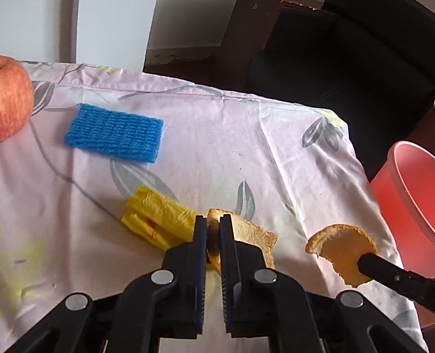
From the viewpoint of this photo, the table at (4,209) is 16.9 centimetres away.
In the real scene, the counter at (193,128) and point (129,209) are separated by 12.8 centimetres, point to point.
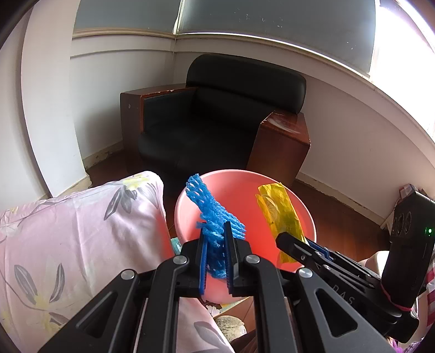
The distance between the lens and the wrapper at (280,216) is 17.1 centimetres.
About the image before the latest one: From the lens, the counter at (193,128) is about 29.2 centimetres away.
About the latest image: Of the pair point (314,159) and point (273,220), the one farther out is point (314,159).
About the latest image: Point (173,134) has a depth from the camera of 79.8 centimetres.
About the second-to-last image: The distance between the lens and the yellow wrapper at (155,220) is 19.4 centimetres.
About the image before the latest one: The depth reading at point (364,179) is 31.8 centimetres.
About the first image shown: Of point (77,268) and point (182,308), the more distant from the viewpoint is point (77,268).
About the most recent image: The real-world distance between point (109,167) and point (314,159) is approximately 152.9 centimetres.
